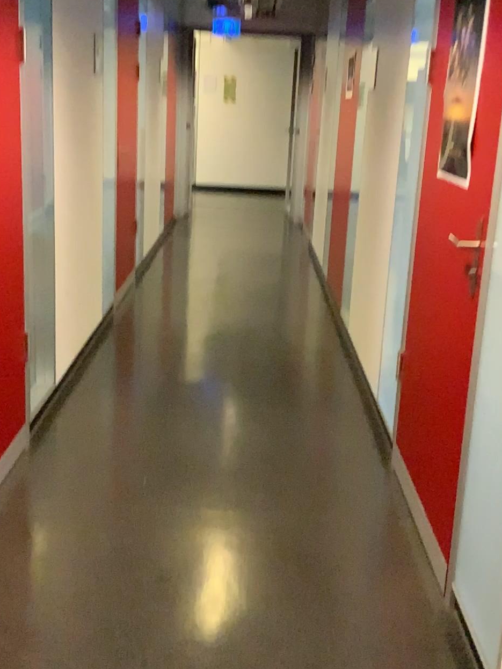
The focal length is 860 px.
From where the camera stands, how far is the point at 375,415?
398cm

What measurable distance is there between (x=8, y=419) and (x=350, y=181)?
96.5 inches

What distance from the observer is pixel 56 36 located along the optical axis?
3.67m

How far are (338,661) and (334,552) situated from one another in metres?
0.56

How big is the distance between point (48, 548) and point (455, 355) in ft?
4.74

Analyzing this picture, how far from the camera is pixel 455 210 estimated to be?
2.81 meters

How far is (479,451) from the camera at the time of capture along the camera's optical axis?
2.32 meters

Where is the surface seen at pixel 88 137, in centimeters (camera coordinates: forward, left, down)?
(423, 81, -98)

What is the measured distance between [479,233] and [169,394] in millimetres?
2104

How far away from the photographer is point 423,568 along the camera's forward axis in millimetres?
2766

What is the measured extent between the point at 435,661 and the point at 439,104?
1796 mm

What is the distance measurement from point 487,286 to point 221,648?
1209 mm

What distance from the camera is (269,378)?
455cm

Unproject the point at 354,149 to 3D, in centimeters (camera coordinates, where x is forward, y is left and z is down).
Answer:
(473, -57, -103)

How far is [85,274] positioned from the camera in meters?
4.37

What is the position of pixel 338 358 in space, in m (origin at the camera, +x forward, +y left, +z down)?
(4.76, -0.48, 0.13)

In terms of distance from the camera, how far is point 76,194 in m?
4.09

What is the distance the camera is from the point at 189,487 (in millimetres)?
3271
